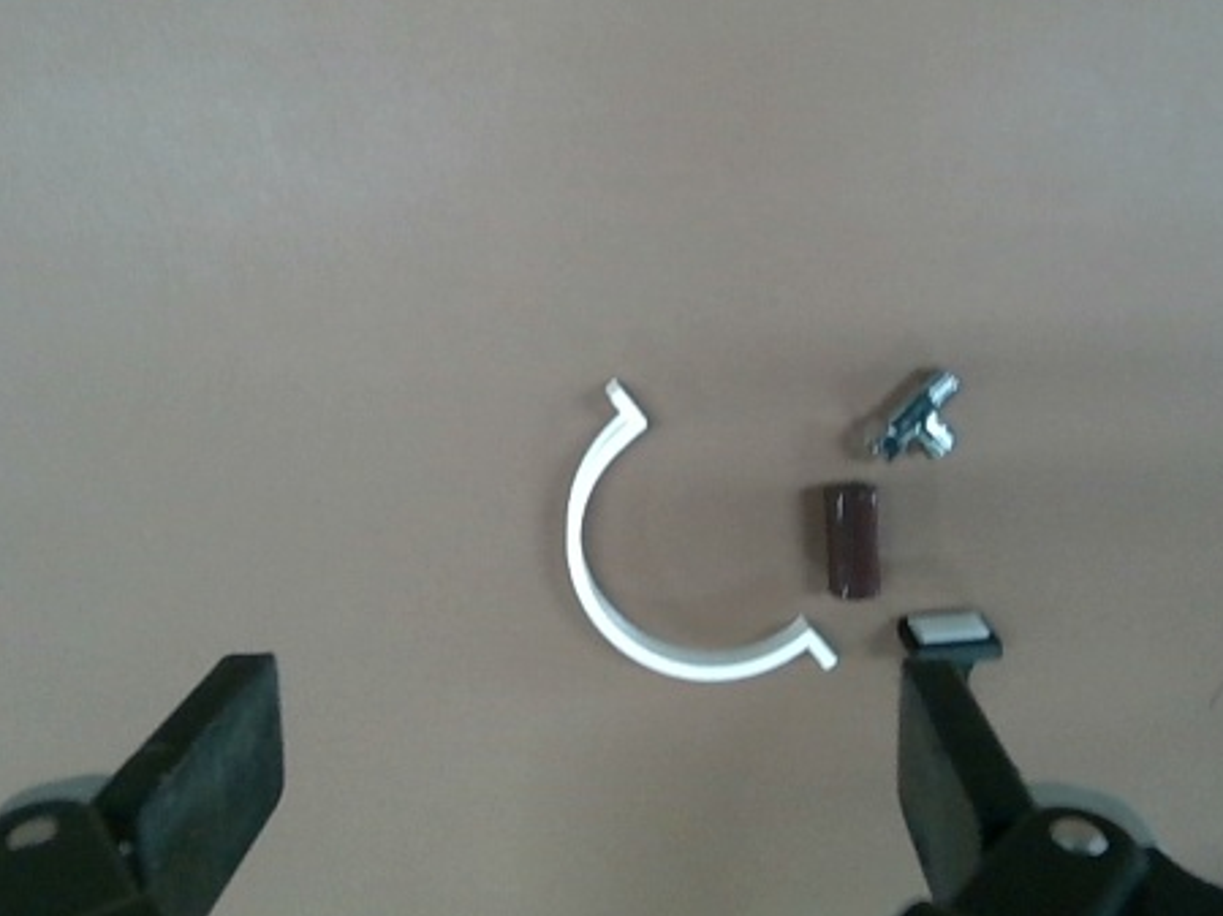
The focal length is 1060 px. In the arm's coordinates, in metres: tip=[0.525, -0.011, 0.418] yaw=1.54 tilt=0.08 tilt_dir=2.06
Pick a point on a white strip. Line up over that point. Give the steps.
White strip: pixel (680, 661)
Where the gripper would land: (584, 397)
Gap right in the picture ≈ 0.050 m
Gap up in the picture ≈ -0.148 m
Picture right, in the arm's axes = (cos(yaw), sin(yaw)) = (cos(1.54), sin(1.54)) = (0.031, 1.000)
Picture up, in the arm's axes = (-sin(yaw), cos(yaw)) = (-1.000, 0.031)
Move = gap right * picture right + gap up * picture up = 0.050 * (0.031, 1.000) + (-0.148) * (-1.000, 0.031) = (0.150, 0.045) m
New position = tip + move = (0.525, -0.011) + (0.150, 0.045) = (0.675, 0.034) m
Length of the move = sqrt(0.150^2 + 0.045^2) = 0.157 m
Lined up before moving (within 0.02 m)? 0.157 >= 0.02, so no
